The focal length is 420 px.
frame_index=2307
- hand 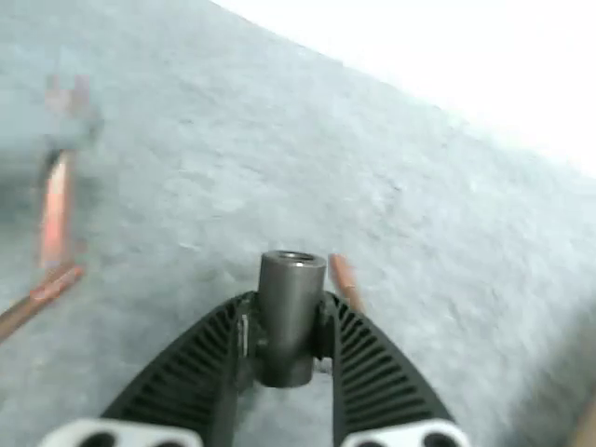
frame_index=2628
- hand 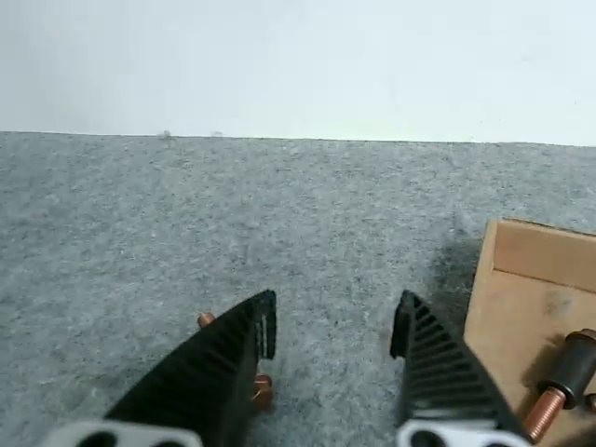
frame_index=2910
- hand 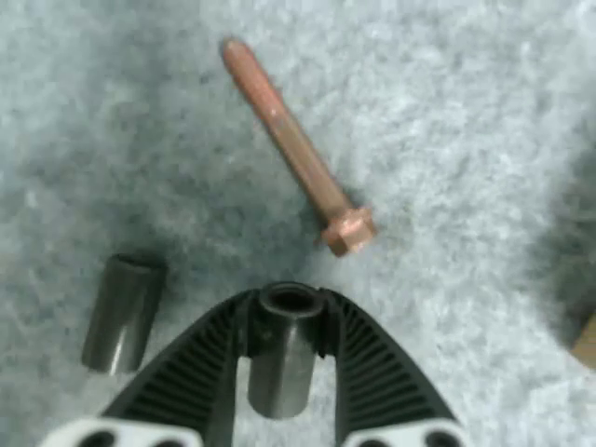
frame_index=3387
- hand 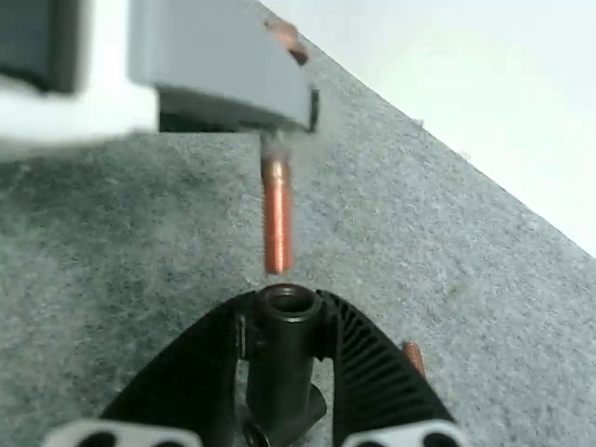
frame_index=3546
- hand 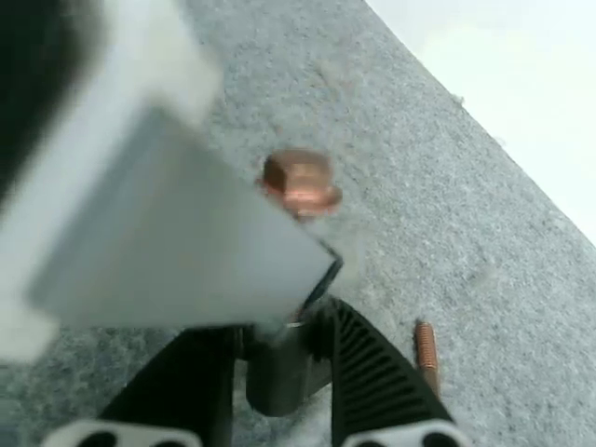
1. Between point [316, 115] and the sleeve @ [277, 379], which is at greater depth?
point [316, 115]
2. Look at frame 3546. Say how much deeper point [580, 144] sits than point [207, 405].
about 0.304 m
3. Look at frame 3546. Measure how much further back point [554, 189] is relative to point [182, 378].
about 0.322 m
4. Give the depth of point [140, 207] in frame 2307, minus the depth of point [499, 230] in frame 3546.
-0.077 m
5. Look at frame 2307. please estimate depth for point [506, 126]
about 0.416 m
